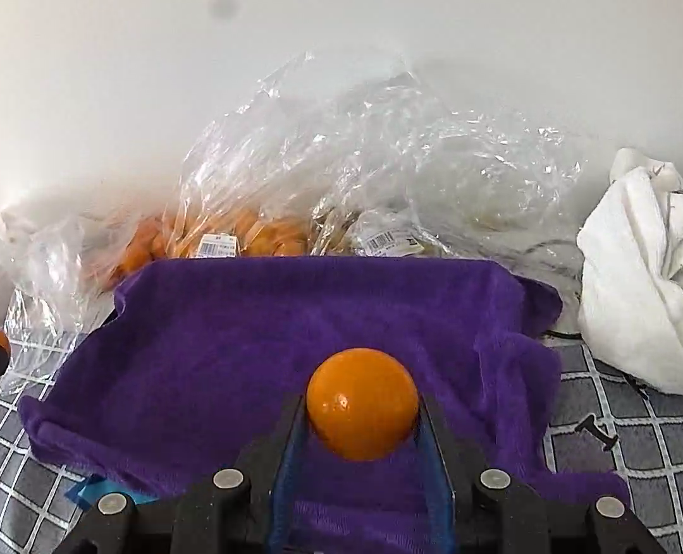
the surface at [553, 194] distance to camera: 0.33 meters.
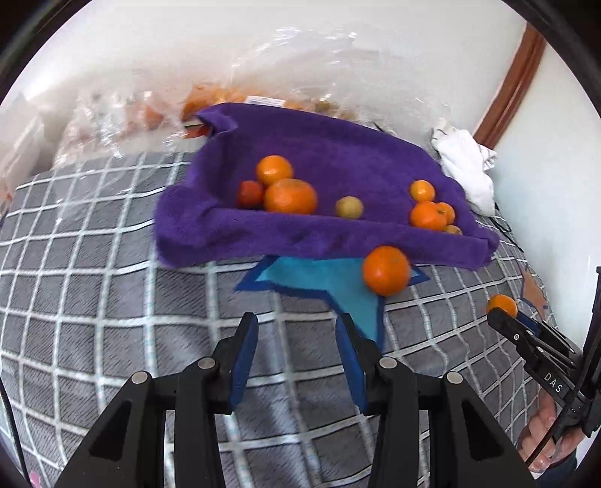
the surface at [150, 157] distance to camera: 0.19 meters.
